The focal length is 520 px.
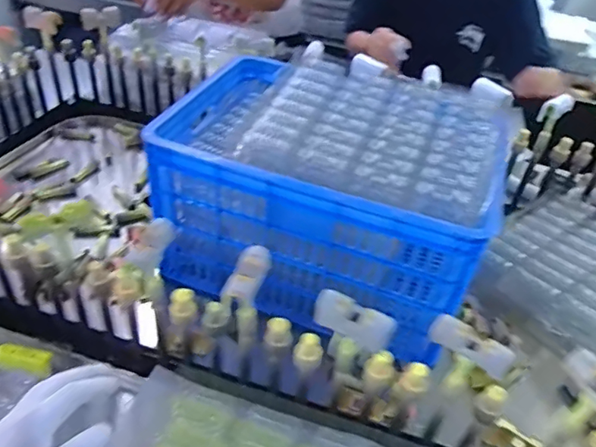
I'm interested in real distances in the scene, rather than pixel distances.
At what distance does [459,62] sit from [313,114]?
89.5cm

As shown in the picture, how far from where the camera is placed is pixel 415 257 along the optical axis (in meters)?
0.67

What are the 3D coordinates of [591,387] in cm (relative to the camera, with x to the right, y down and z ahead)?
(27.0, 15.1, 47.5)

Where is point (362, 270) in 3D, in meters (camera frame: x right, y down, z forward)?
(0.089, 0.066, 0.720)

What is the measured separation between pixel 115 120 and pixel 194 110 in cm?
47.4

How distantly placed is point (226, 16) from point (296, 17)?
0.813ft

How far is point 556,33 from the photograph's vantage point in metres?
1.77

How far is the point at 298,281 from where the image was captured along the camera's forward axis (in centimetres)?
78.8

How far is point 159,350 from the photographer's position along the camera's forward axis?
72.1 centimetres

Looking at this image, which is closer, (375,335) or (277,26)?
(375,335)

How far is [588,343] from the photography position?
727 millimetres

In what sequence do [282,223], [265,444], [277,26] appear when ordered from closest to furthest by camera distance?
[265,444]
[282,223]
[277,26]

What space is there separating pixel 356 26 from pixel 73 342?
1221 millimetres

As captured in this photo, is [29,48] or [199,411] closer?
[199,411]

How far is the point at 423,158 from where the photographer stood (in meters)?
0.71

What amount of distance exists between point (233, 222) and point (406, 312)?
27.9 cm

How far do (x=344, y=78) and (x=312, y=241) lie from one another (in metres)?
0.30

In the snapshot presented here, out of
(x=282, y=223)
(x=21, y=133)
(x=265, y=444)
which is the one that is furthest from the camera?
(x=21, y=133)

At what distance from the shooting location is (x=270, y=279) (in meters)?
0.79

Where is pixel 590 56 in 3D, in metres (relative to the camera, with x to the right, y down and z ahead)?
(1.014, -0.580, 1.792)

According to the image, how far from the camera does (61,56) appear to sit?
1133 mm

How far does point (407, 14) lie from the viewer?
148.3 cm

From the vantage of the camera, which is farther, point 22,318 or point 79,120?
point 79,120
